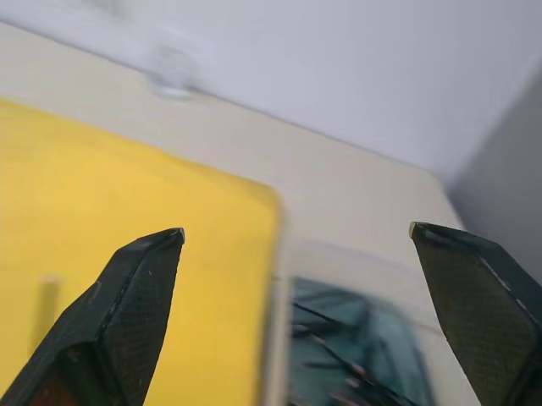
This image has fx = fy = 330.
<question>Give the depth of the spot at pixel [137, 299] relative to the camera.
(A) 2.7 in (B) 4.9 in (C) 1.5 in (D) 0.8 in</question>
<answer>(A)</answer>
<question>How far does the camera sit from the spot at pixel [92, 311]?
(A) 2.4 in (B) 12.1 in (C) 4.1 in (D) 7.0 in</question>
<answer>(A)</answer>
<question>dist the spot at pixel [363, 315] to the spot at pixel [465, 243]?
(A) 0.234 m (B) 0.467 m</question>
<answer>(A)</answer>
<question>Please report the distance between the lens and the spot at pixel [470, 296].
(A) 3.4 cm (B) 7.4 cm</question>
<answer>(B)</answer>
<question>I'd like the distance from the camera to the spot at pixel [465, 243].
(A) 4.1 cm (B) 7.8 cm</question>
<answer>(B)</answer>
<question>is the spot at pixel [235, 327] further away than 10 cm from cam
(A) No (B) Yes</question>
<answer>(B)</answer>
